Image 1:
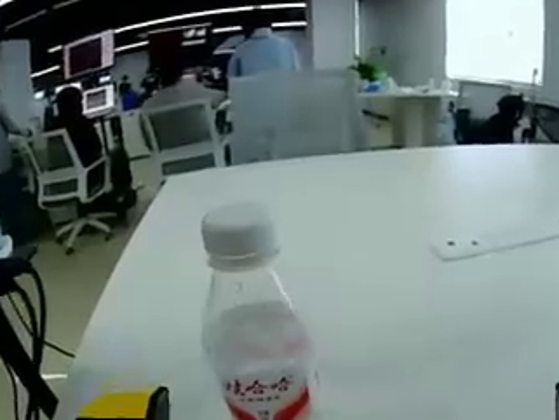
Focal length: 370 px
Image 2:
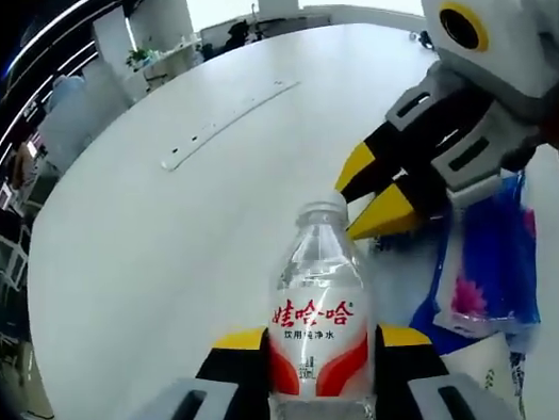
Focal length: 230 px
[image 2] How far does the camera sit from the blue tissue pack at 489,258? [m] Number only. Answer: 0.10
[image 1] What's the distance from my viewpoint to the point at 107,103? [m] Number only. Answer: 2.93
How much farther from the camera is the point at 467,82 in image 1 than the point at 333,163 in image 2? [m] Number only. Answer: 2.44
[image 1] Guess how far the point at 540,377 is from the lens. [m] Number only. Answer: 0.23
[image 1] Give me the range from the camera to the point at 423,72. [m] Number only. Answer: 4.46
